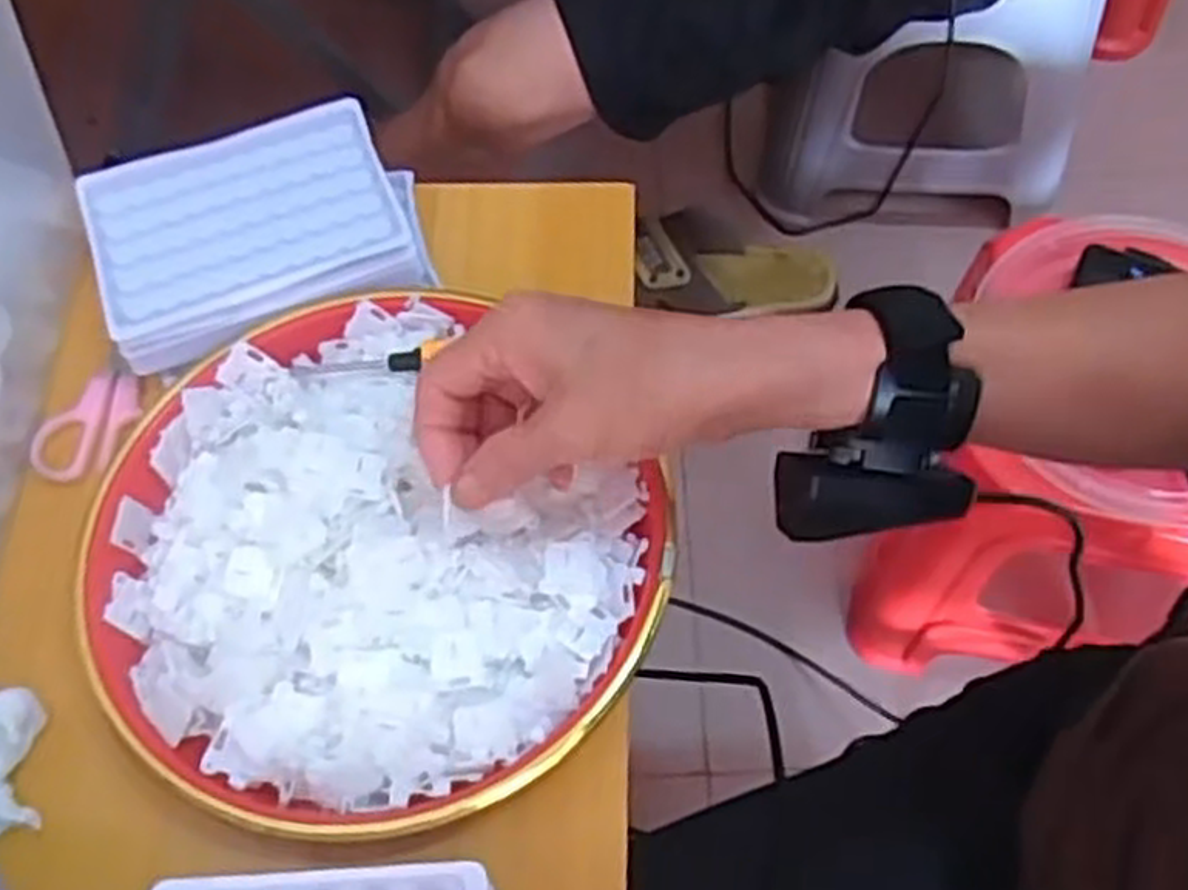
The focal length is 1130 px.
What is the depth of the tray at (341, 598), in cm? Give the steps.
Endpoints: (79, 576), (672, 572)
Real size ≈ 22.2 cm
Apparent size = sqrt((672 - 79)^2 + (576 - 572)^2) = 593 px
Depth = focal length * real size / apparent size = 1130 * 22.2 / 593 = 42.3 cm
